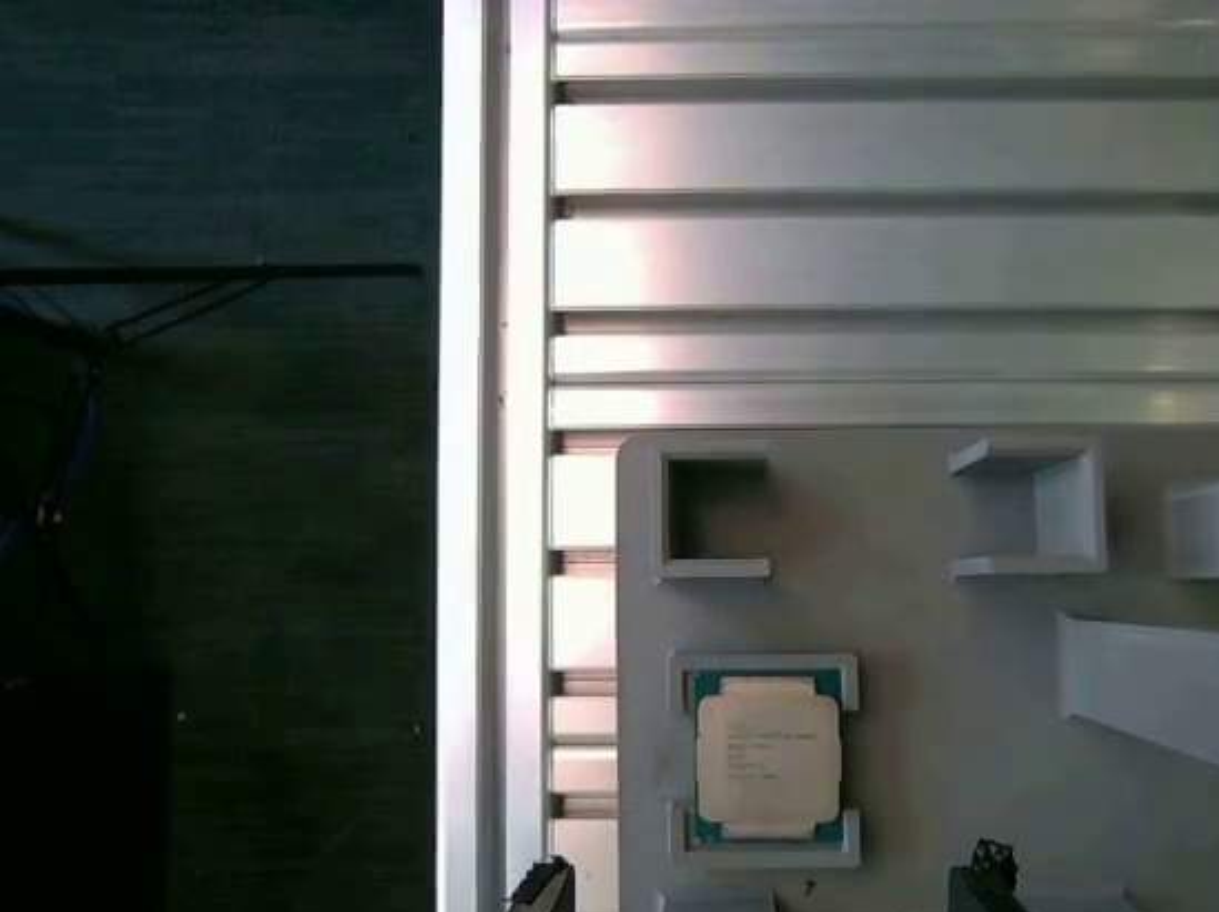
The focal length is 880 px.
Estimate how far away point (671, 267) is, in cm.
29.4
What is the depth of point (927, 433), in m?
0.285
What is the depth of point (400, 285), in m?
1.152
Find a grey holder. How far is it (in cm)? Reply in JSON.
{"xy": [1049, 482], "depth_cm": 27.1}
